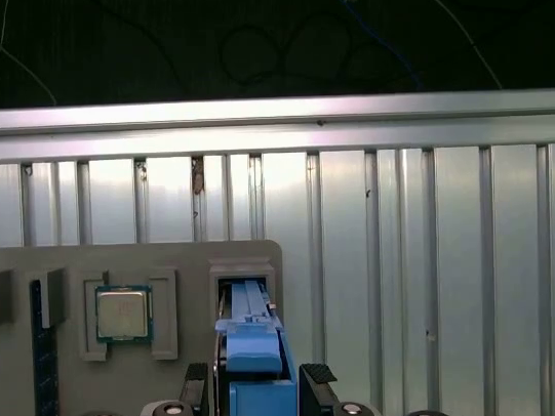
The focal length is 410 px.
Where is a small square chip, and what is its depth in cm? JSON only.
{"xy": [122, 305], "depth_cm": 26.1}
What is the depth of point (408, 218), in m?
0.281
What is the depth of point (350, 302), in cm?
28.2
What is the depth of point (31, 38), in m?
1.102
